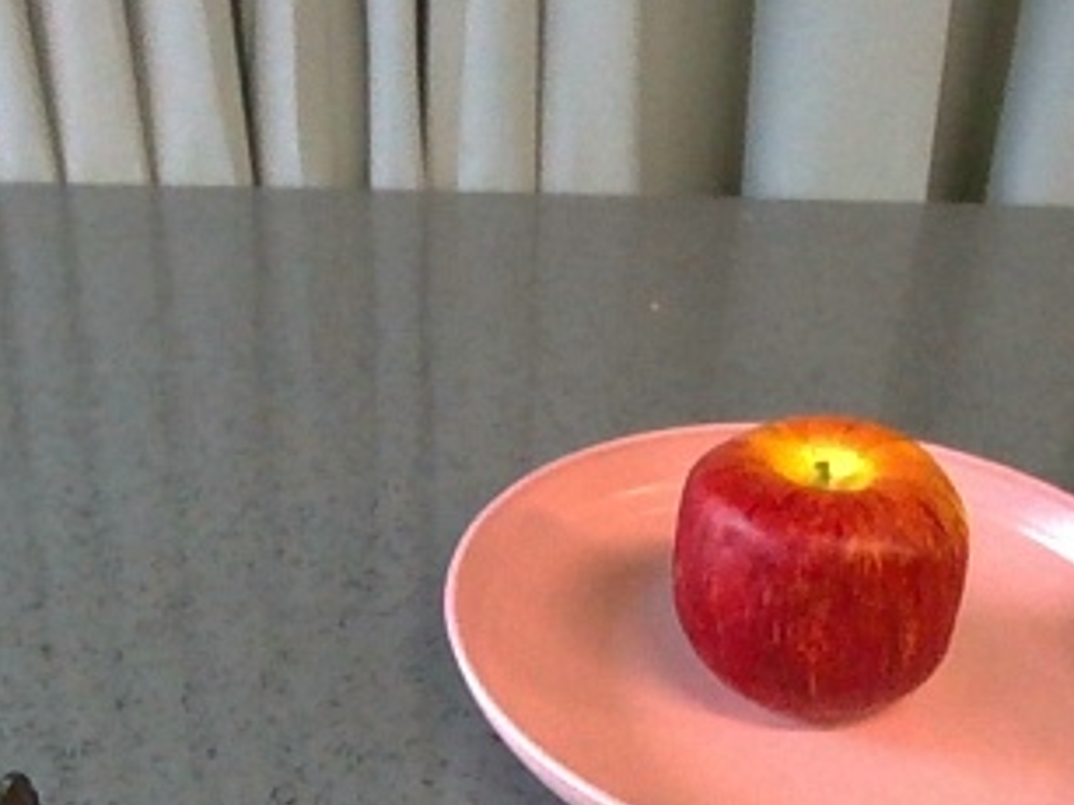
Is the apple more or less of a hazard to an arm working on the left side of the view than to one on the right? Less.
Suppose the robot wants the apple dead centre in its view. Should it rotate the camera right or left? Right.
